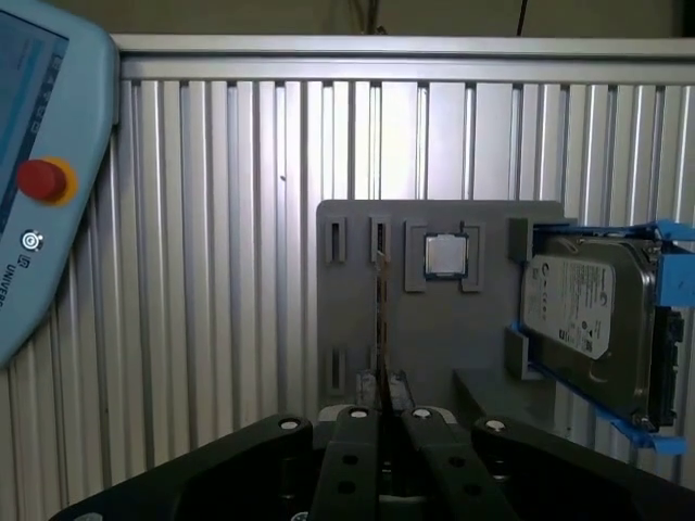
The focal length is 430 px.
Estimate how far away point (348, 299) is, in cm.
35.8
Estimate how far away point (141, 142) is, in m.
0.355
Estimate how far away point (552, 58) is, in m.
0.347
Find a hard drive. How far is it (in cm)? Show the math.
Pixel: (599, 331)
Opposite edges: (597, 404), (606, 236)
Size in pixels = √((606 − 597)² + (404 − 236)²) = 168 px
Real size ≈ 10.0 cm
Distance from the camera = focal length × real size ÷ size in pixels = 430 × 10.0 ÷ 168 = 25.6 cm
